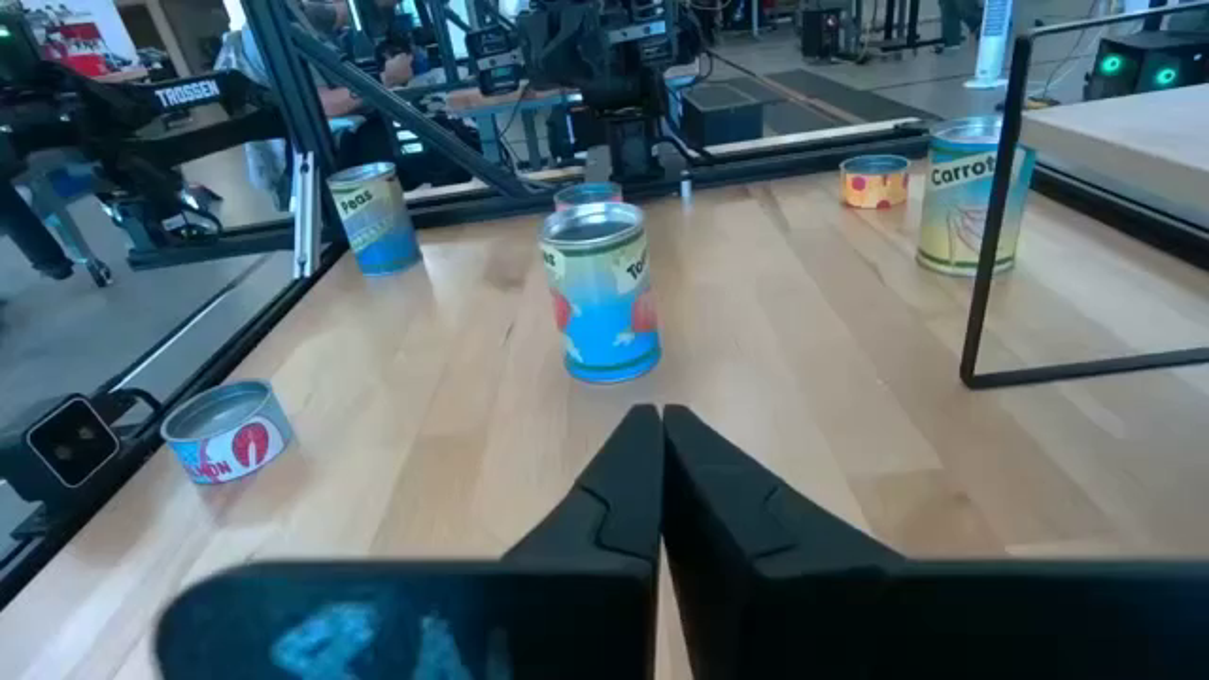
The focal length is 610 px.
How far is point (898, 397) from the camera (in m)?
0.340
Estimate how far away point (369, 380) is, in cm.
44.5
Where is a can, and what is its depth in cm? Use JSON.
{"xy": [594, 235], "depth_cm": 36.8}
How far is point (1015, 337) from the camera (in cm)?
37.2
